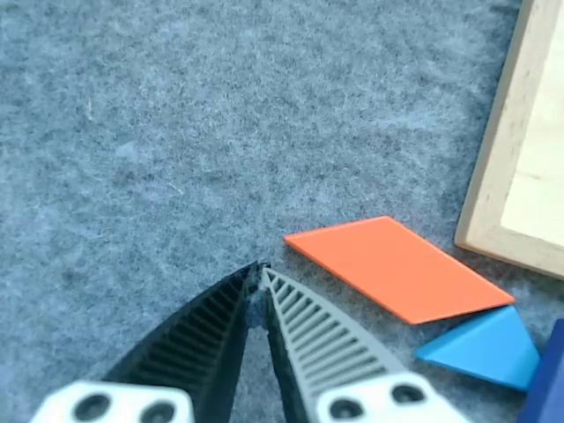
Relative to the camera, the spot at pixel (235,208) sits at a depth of 13.3 cm.
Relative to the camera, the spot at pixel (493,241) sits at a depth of 12.5 cm.
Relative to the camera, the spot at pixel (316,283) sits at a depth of 13.1 cm.
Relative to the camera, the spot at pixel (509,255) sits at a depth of 12.5 cm.
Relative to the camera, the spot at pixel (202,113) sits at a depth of 13.6 cm.
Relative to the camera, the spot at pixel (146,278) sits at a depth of 13.1 cm.
